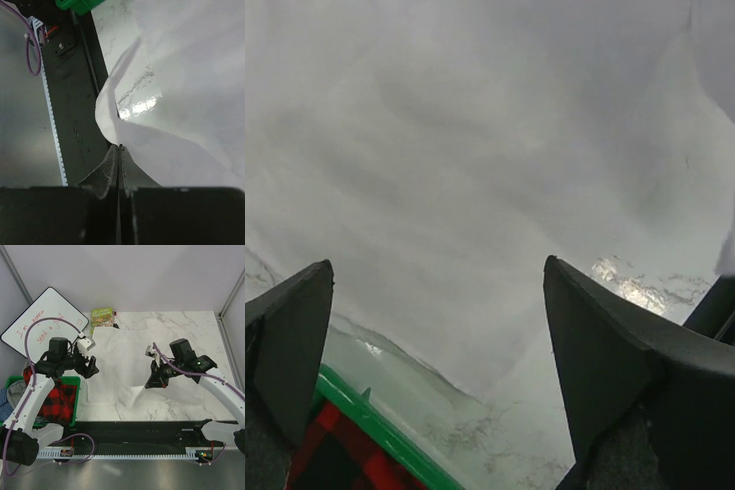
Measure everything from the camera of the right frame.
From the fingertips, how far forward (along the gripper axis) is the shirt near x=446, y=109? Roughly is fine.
20 cm
